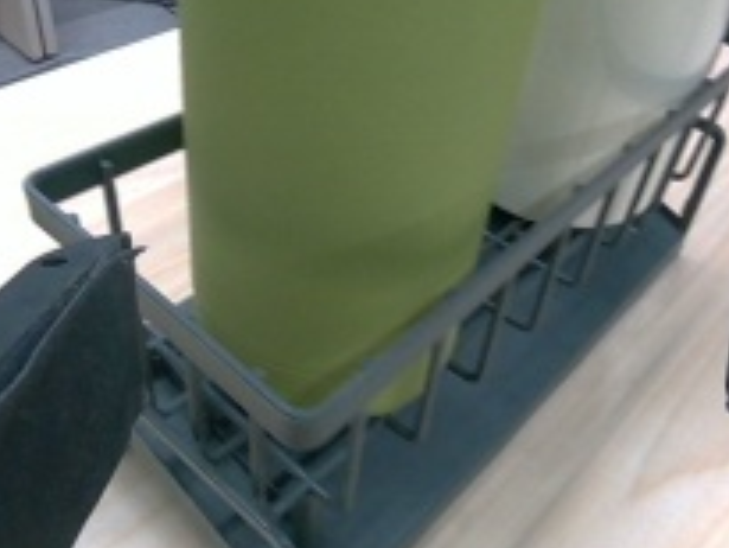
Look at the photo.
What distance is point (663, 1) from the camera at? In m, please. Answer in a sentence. I'd say 0.200 m.
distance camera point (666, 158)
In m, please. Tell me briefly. Approximately 0.261 m.
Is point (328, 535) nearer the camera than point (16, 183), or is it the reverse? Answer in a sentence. Point (328, 535) is closer to the camera.
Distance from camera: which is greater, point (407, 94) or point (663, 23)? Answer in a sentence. The more distant is point (663, 23).
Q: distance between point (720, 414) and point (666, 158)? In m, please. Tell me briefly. About 0.091 m apart.
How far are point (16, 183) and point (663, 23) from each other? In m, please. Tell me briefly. About 0.267 m apart.
